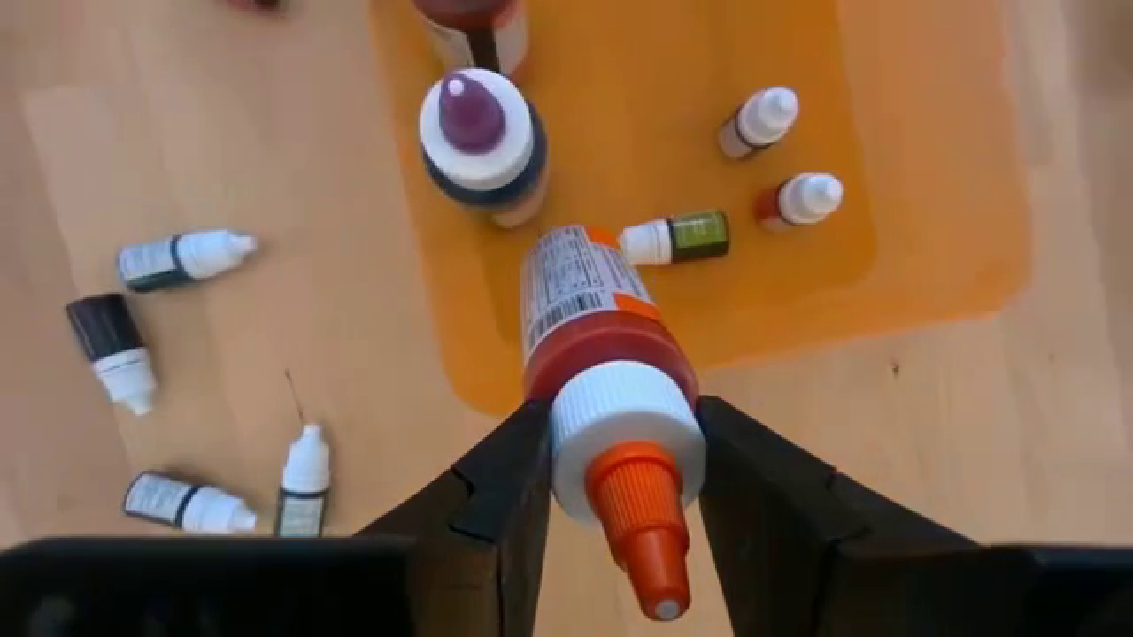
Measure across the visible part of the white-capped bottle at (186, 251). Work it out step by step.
True size ≈ 1.8 cm
Endpoints: (182, 233), (193, 280)
Size in pixels = sqrt((193 - 182)^2 + (280 - 233)^2) = 48 px
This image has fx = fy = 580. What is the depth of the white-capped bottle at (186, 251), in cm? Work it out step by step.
Distance from the camera = focal length * true size / size in pixels = 580 * 1.8 / 48 = 21.8 cm
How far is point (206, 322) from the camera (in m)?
0.232
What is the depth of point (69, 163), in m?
0.226
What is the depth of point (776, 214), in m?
0.221
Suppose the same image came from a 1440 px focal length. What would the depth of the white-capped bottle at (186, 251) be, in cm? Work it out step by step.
Distance from the camera = focal length * true size / size in pixels = 1440 * 1.8 / 48 = 54.0 cm
